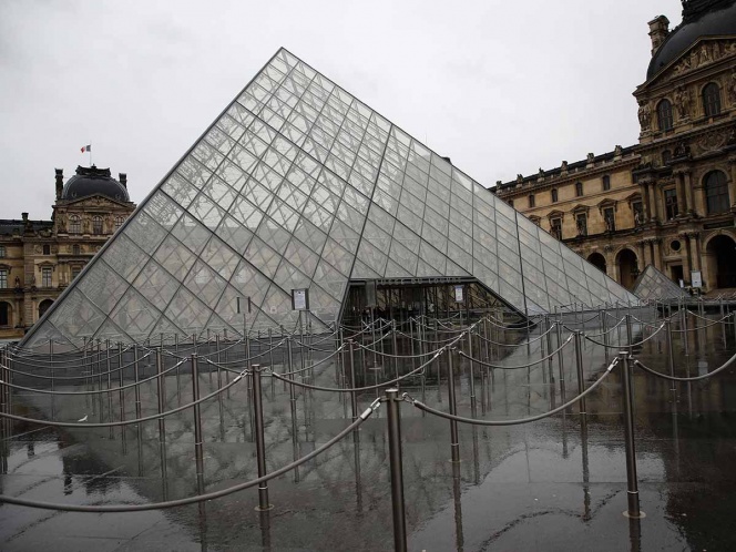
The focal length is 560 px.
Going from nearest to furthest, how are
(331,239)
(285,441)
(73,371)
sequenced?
(285,441)
(73,371)
(331,239)

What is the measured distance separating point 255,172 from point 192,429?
46.0 feet

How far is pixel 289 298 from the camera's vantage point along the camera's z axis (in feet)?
49.4

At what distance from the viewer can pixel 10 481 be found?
491 centimetres

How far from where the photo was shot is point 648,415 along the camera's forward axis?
6.17 metres

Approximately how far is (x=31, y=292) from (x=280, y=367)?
55.9m

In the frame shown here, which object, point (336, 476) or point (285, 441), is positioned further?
point (285, 441)

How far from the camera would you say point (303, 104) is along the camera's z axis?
24094 mm

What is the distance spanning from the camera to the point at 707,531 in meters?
3.27

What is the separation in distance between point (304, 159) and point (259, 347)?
916 centimetres

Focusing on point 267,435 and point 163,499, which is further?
point 267,435

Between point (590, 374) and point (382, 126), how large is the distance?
18479 mm

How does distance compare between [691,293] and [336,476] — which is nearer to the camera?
[336,476]

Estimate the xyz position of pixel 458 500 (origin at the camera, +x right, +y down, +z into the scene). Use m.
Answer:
(0.64, 1.59, 3.98)

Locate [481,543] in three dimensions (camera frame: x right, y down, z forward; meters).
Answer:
(0.67, 1.57, 3.31)

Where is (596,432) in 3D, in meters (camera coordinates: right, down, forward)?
(2.26, 1.55, 5.56)

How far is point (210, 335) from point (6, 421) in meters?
7.03

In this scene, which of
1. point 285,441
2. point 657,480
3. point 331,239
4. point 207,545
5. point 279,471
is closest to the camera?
point 279,471

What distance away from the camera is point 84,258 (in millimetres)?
60531

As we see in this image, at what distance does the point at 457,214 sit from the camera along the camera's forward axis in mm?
21203

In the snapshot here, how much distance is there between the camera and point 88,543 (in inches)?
139

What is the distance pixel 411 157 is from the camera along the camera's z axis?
2406 centimetres

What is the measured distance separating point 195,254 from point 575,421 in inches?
473
